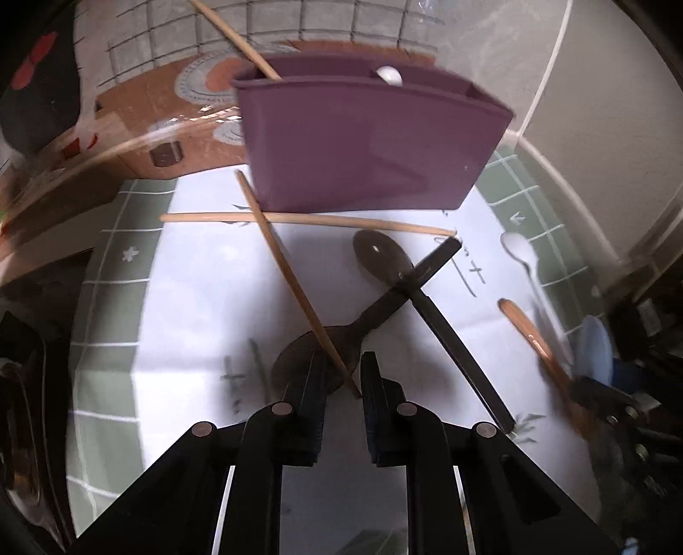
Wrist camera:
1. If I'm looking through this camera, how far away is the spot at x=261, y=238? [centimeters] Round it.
About 17 centimeters from the camera.
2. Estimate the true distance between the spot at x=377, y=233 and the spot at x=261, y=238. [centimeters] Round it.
roughly 8 centimeters
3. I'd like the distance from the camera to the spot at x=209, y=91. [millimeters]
The spot at x=209, y=91 sits about 149 millimeters away.
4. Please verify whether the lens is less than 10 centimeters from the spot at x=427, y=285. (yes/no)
No.
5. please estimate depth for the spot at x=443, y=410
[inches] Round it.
I'd say 5 inches.
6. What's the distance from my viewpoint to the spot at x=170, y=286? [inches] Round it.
Roughly 6 inches.
